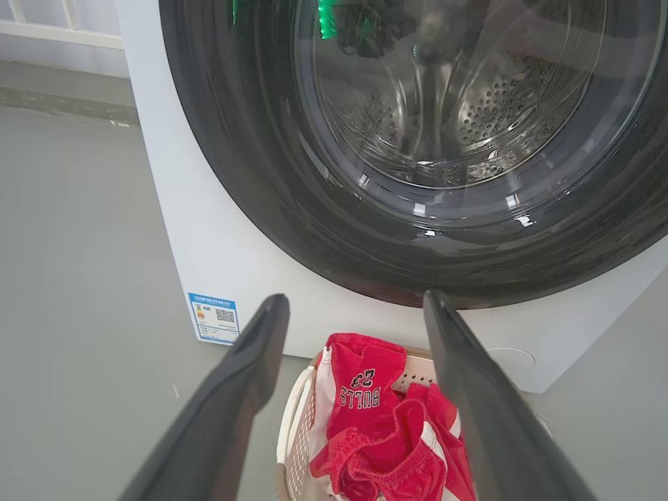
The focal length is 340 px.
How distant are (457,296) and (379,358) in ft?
0.448

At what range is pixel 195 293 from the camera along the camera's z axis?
492 millimetres

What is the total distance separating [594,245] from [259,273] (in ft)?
1.305

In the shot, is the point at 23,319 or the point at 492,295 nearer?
the point at 492,295

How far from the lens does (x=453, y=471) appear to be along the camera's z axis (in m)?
0.353

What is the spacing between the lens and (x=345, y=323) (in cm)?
48.0

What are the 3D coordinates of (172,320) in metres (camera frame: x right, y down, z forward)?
(-0.264, 0.116, 0.576)

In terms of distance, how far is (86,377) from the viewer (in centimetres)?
48.6

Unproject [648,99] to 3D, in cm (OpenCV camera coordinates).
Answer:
(28.3, -13.8, 27.4)

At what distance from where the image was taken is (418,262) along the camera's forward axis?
0.395 metres

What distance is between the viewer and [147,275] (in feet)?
2.085

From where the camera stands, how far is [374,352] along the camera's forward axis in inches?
17.56

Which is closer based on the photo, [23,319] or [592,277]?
[592,277]

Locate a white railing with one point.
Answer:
(26,31)

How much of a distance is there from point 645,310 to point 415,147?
2.946 feet

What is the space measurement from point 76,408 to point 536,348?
25.18 inches

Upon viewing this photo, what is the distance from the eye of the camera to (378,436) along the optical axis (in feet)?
1.255
